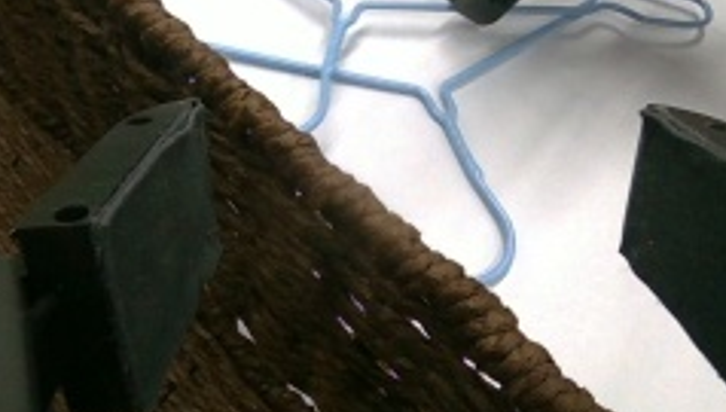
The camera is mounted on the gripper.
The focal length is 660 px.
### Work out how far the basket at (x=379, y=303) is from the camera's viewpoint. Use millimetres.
135 millimetres

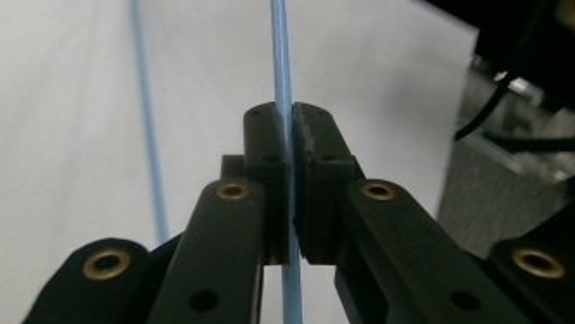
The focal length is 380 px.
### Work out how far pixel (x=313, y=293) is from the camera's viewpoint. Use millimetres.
228 millimetres

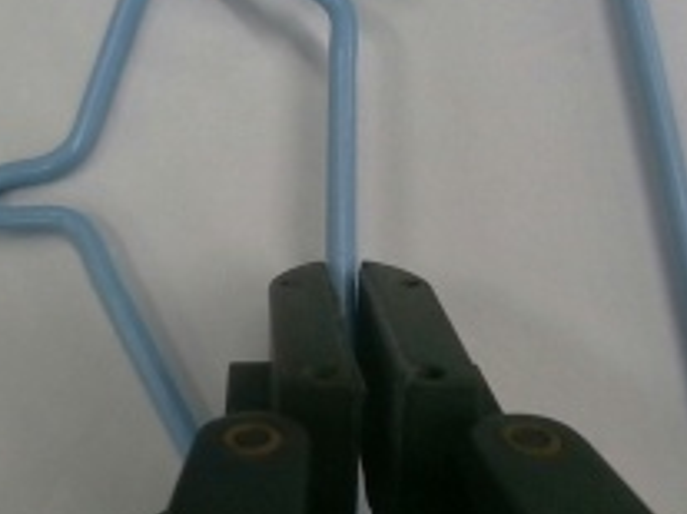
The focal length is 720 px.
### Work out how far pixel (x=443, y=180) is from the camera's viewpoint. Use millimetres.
125 millimetres

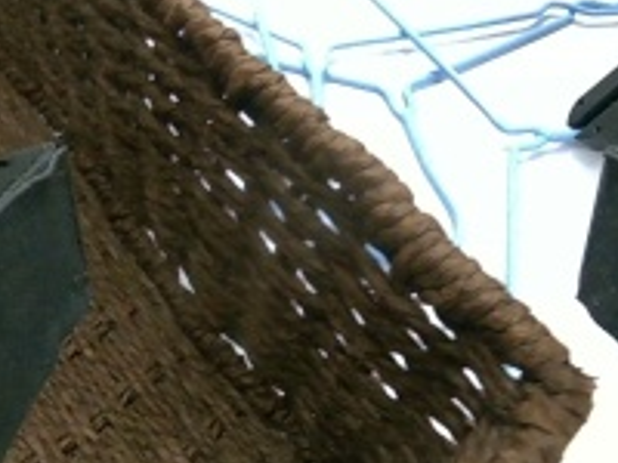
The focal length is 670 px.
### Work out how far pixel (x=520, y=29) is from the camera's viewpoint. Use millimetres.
370 millimetres

